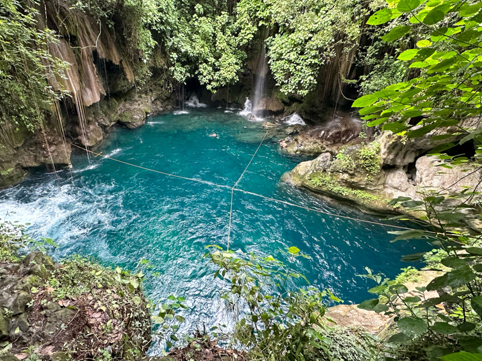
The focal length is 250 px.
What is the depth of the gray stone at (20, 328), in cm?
242.0
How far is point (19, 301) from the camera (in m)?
2.596
